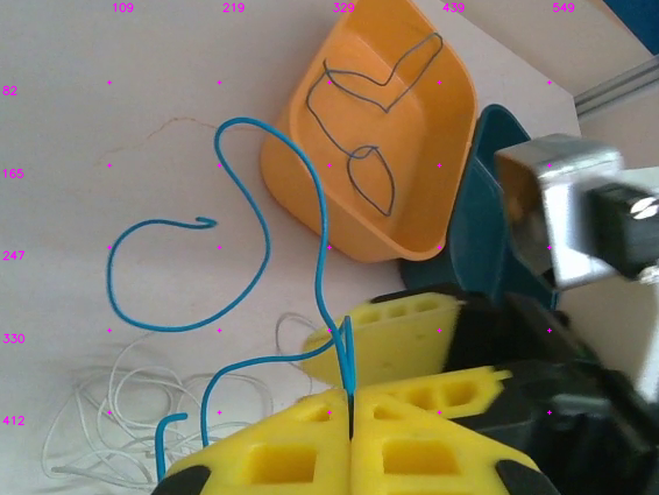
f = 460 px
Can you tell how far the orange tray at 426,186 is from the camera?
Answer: About 42.0 cm.
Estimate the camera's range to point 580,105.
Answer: About 82.6 cm.
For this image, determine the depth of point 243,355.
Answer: About 30.5 cm.
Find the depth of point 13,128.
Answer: About 25.6 cm.
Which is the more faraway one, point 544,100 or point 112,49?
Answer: Point 544,100.
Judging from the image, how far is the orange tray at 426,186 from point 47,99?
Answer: About 29.7 cm.
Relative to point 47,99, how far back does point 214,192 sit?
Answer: About 5.1 cm.
